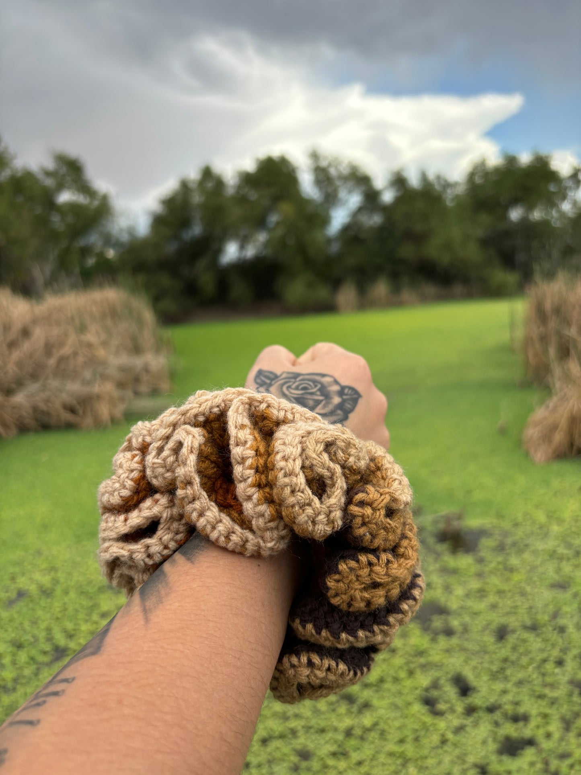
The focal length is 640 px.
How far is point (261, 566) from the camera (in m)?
0.283
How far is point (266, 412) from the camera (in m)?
0.292
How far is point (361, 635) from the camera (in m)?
0.290
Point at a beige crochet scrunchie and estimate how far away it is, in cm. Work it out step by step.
Pixel: (261, 511)
Edges: (131, 430), (414, 611)
Span in the image = sqrt((414 - 131)^2 + (611 - 430)^2) = 336 px
True span ≈ 15.0 cm
Depth = focal length * true span / span in the image = 640 * 15.0 / 336 = 28.6 cm
